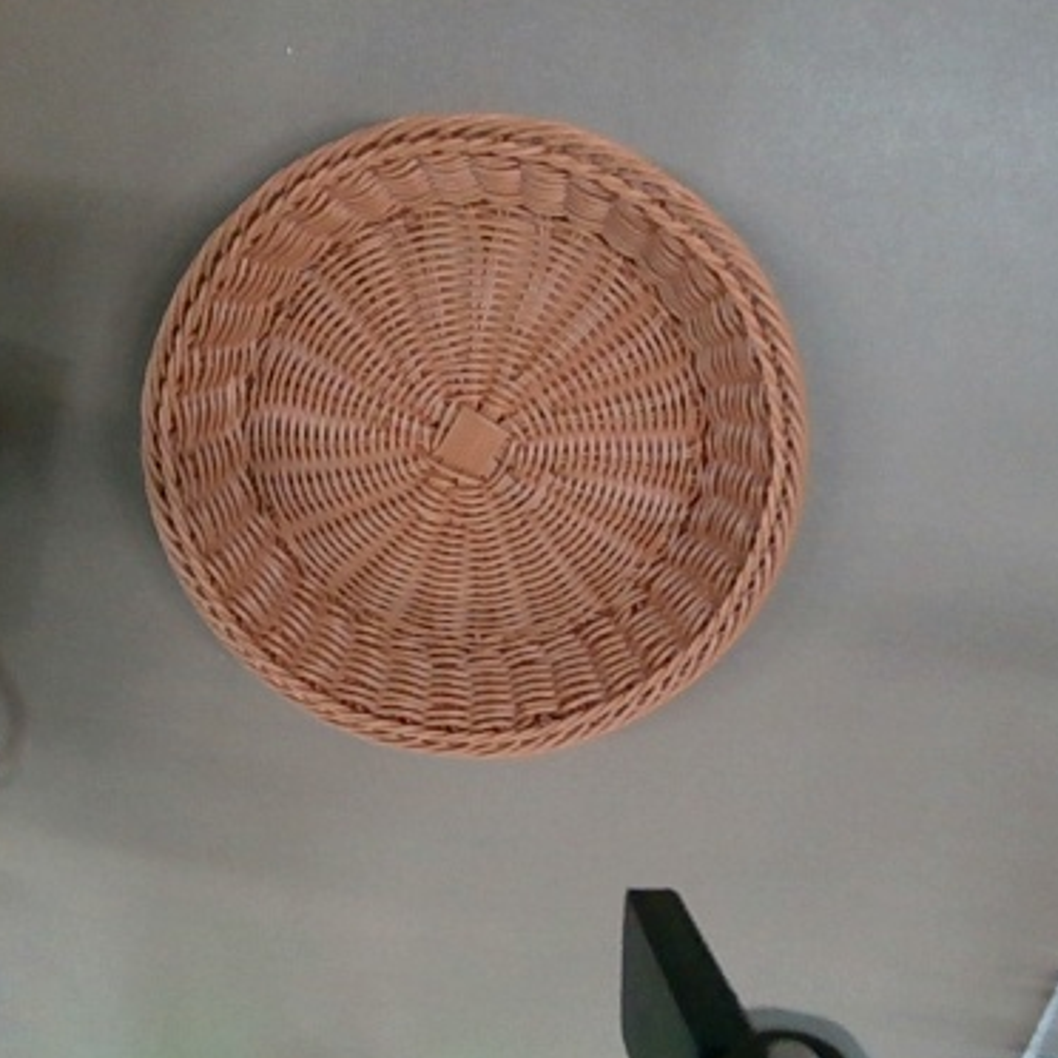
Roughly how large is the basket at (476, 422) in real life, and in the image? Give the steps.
Real span: about 28.8 cm
Opposite edges: (146, 436), (803, 436)
Span in pixels = 803 - 146 = 657 px
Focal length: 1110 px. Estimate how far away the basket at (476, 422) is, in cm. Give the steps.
Distance from the camera = focal length * real span / span in pixels = 1110 * 28.8 / 657 = 48.7 cm
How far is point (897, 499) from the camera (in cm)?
53.9
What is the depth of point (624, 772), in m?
0.601
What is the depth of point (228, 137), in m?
0.499
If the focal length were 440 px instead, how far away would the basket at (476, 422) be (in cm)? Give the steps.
Distance from the camera = focal length * real span / span in pixels = 440 * 28.8 / 657 = 19.3 cm
